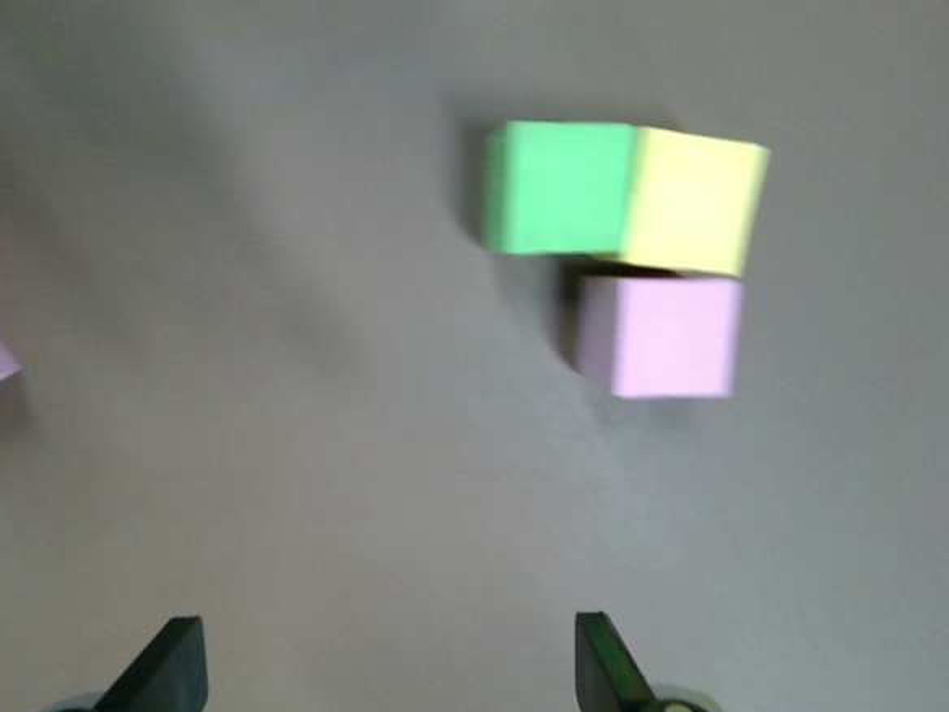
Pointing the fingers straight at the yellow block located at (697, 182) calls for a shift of 14.1 centimeters right and 14.4 centimeters up.
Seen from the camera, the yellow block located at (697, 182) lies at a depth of 30.3 centimeters.
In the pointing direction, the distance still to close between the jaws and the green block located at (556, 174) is 14.9 centimeters.
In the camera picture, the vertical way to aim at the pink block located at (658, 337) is up.
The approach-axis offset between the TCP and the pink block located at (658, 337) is 16.0 centimeters.
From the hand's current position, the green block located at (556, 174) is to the right.
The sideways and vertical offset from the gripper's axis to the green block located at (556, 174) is 7.0 centimeters right and 14.6 centimeters up.
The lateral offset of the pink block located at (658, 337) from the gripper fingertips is 12.6 centimeters right.
